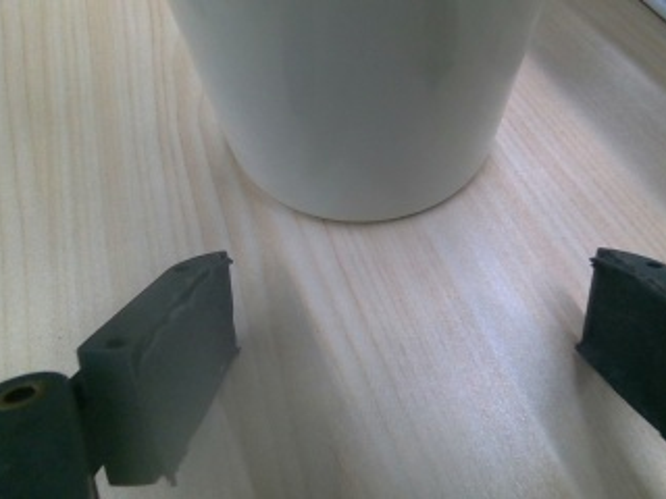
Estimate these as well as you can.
(1) depth from camera for point x=538, y=23
No need to be exact.
Solution: 15 centimeters from the camera.
(2) Need depth of point x=159, y=171 from the camera. No need to be exact.
Solution: That's 13 centimeters.
(3) So how far away from us is point x=381, y=256 in this picture? No need to be exact.
Solution: About 11 centimeters.
(4) In this picture, how far from the camera is point x=205, y=250? No need to be exact.
Solution: It's roughly 12 centimeters from the lens.
(5) Distance of point x=205, y=250 relative to point x=538, y=23? No need to be exact.
Solution: ~13 centimeters
(6) Where along the depth axis is point x=523, y=387, counting from the camera? No need to be exact.
Solution: It's 10 centimeters away.
(7) Please compute the straight-line distance between point x=660, y=456 and point x=78, y=277. No need to be exact.
Solution: It comes to 14 centimeters.
(8) closer to camera: point x=660, y=456 or point x=78, y=277?
Solution: Looks like point x=660, y=456.
